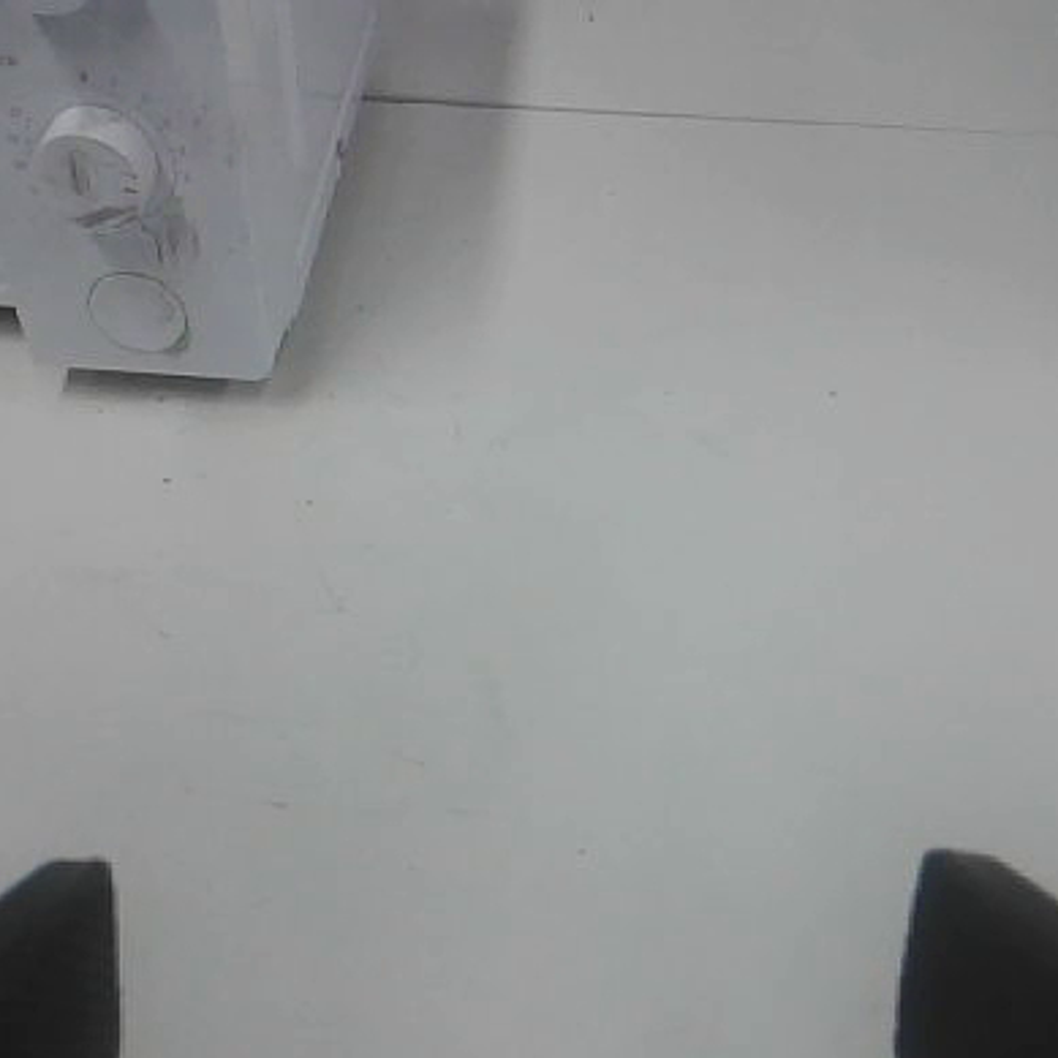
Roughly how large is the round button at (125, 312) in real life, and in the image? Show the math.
Actual span ≈ 3.6 cm
Endpoints: (91, 312), (186, 312)
Span in pixels = 186 - 91 = 95 px
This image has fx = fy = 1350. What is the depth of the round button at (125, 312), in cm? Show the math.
Distance = focal length × actual span / span in pixels = 1350 × 3.6 / 95 = 51.2 cm
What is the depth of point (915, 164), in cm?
67.4
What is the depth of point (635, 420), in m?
0.54
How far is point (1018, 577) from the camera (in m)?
0.49
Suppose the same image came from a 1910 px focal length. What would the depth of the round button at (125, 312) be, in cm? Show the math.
Distance = focal length × actual span / span in pixels = 1910 × 3.6 / 95 = 72.4 cm
